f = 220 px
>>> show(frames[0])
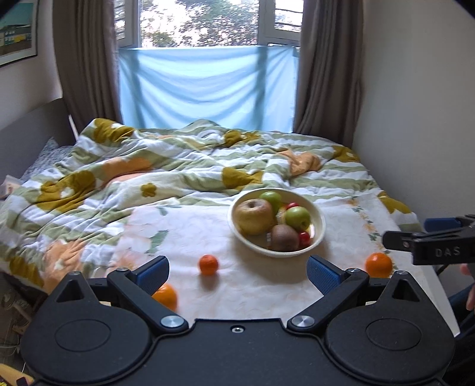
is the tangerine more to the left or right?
right

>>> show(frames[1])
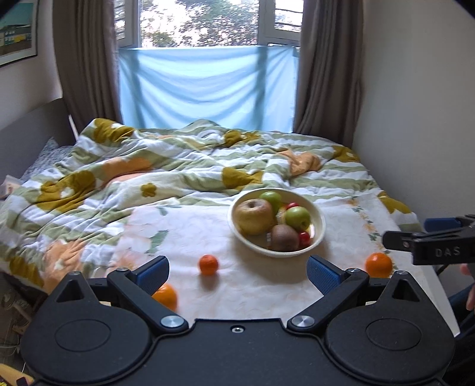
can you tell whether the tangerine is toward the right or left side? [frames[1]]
right

